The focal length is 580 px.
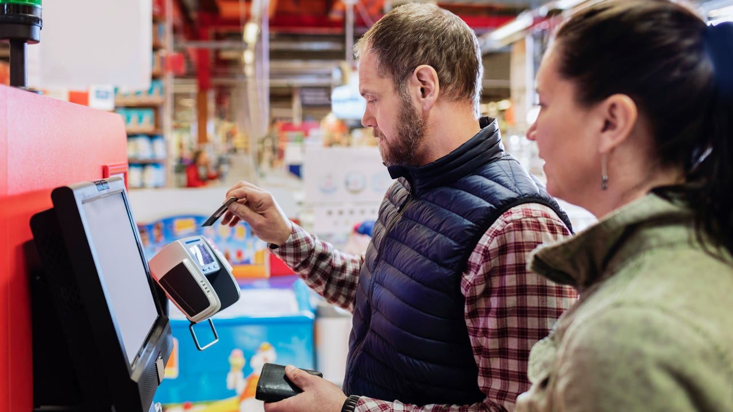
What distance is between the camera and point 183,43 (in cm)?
1428

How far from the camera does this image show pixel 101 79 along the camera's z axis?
246 cm

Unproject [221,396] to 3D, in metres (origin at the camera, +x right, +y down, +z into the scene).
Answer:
(-0.71, 0.94, 2.87)

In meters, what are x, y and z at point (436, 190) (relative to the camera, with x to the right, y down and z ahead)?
(0.17, -0.04, 1.46)

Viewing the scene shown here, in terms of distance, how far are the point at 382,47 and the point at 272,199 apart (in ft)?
2.01

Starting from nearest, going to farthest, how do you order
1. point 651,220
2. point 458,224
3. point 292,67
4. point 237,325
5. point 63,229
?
point 651,220
point 63,229
point 458,224
point 237,325
point 292,67

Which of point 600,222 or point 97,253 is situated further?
point 97,253

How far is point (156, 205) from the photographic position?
11.3 feet

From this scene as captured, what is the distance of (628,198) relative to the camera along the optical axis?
0.80 meters

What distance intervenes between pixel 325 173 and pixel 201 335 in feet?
4.53

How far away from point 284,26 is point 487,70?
8.95 meters

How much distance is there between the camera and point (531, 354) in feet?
2.79

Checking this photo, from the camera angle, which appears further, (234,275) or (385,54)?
(234,275)

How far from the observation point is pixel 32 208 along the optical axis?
3.44 ft

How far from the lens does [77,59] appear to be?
2373mm

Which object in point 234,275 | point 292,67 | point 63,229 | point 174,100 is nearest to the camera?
point 63,229

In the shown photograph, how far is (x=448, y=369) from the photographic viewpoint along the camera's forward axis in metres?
1.31

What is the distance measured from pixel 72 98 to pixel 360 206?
1.94 meters

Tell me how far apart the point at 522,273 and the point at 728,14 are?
12.6 ft

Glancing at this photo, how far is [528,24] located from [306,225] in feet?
23.0

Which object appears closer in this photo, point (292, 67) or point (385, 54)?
point (385, 54)

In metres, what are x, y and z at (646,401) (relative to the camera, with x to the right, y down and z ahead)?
(0.29, 0.20, 0.60)

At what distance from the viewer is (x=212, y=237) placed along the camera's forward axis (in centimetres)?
346
